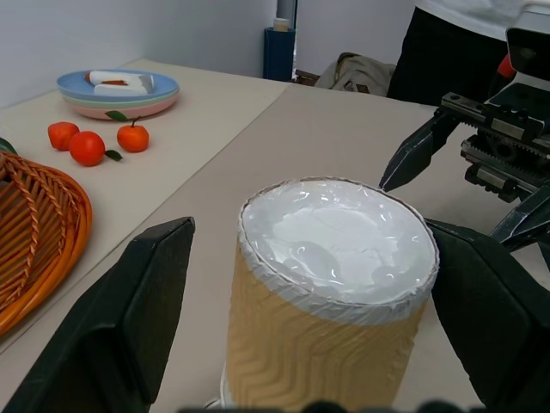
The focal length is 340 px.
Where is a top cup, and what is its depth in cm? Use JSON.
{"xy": [331, 293], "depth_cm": 7.4}
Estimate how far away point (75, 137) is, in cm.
39.9
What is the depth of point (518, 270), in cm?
6.7
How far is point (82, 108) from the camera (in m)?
0.50
